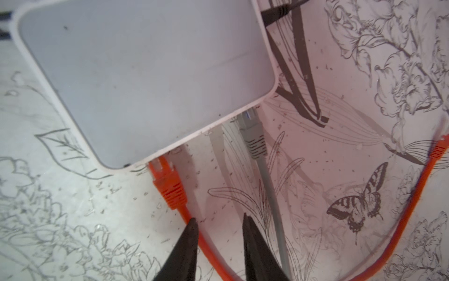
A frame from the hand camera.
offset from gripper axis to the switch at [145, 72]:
left: 1.3 inches, then up: 3.1 inches
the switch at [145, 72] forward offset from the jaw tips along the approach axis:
0.6 inches
